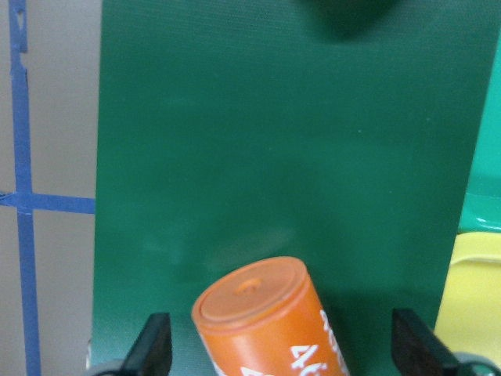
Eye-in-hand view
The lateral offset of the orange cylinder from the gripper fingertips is 8 millimeters left.
